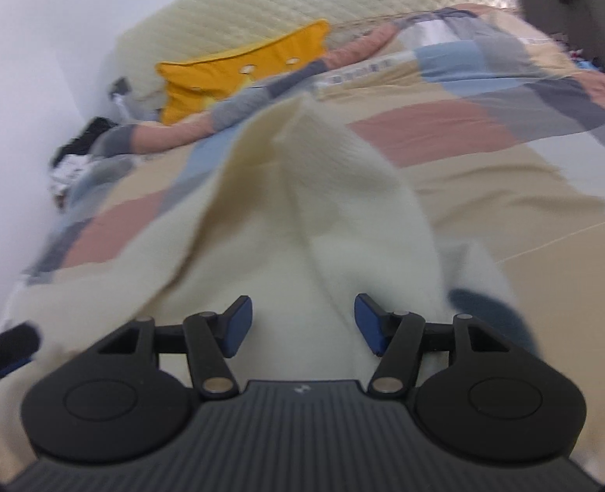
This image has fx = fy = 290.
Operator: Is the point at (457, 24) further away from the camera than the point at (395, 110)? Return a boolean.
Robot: True
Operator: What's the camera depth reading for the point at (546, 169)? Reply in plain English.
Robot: I'd estimate 23.5 centimetres.
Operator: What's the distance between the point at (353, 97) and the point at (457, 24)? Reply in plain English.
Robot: Looks like 45.9 centimetres.
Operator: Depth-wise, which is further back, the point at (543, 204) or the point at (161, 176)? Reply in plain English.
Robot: The point at (161, 176) is the more distant one.
